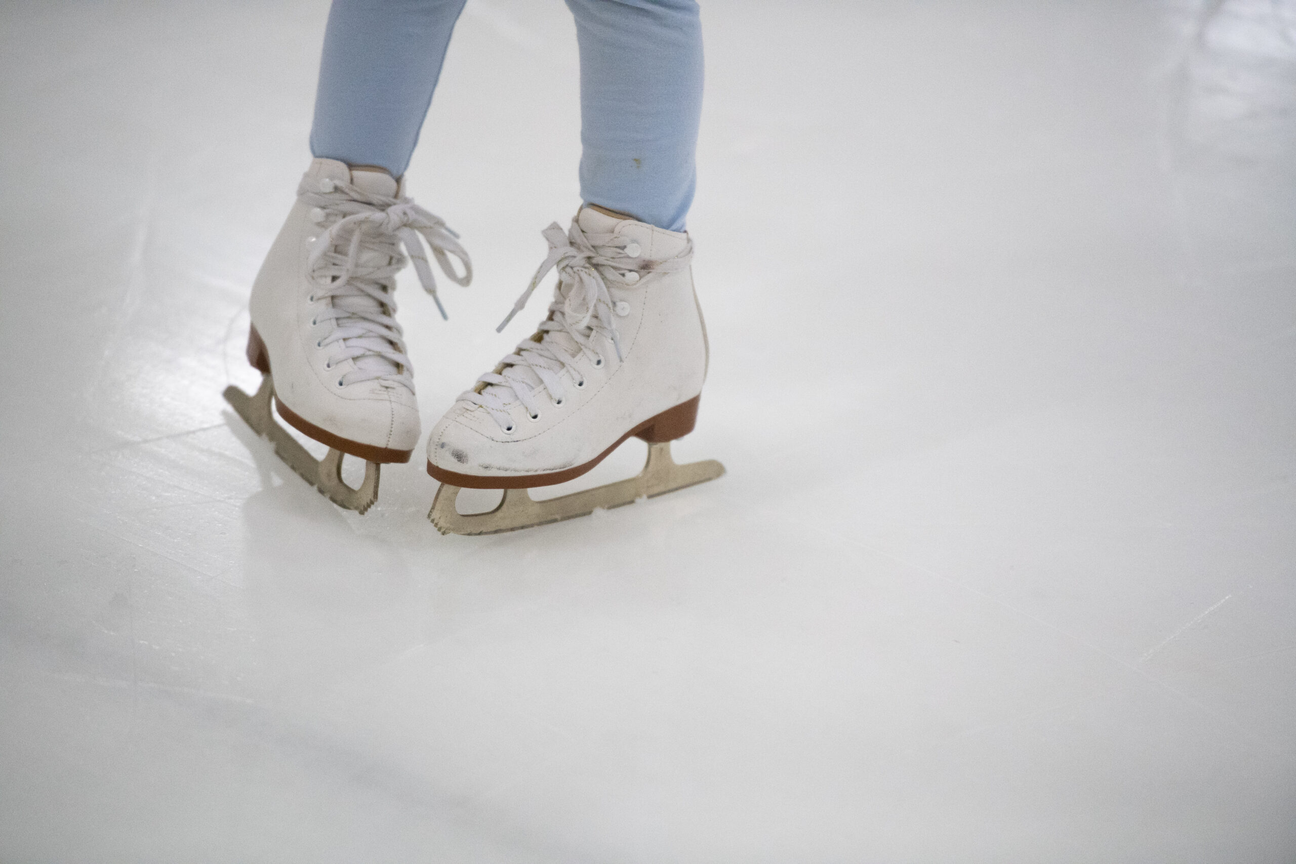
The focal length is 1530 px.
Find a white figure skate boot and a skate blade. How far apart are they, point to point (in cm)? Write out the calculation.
White figure skate boot: at (341, 325), depth ≈ 113.6 cm
Skate blade: at (575, 501), depth ≈ 114.0 cm
Difference in the image plane ≈ 21.8 cm
Depth difference = 114.0 − 113.6 = 0.4 cm
Straight-line distance = √(difference in the image plane² + depth difference²) = √(21.8² + 0.4²) = 21.8 cm
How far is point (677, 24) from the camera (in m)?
1.035
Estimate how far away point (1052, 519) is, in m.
1.195
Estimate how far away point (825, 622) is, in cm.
104.8
